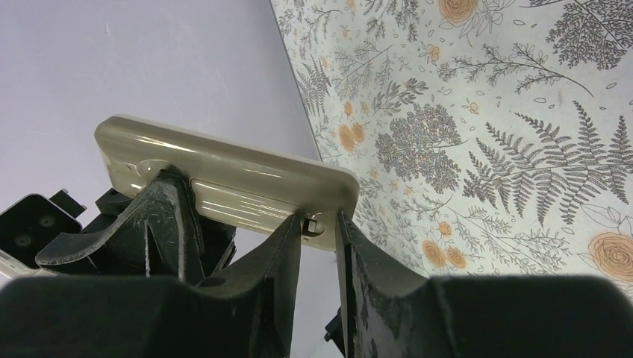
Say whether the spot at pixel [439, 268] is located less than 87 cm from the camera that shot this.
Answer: Yep
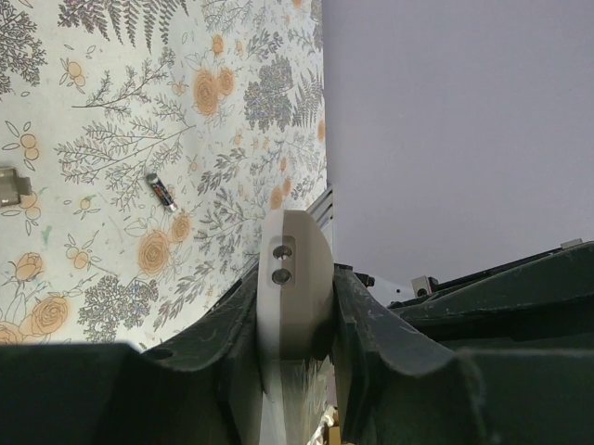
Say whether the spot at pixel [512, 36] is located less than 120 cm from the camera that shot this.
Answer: Yep
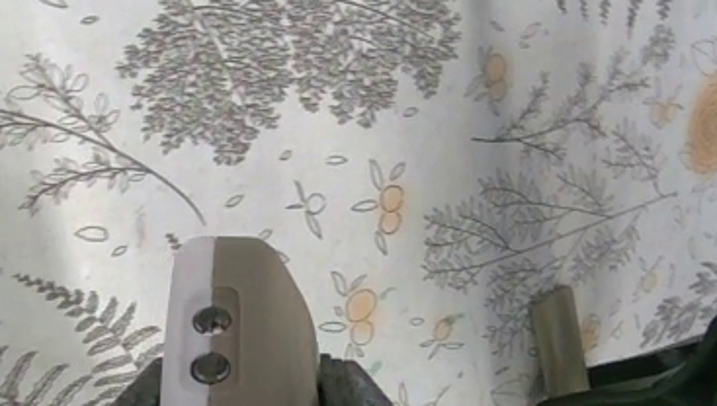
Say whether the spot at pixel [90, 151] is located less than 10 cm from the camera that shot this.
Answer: Nope
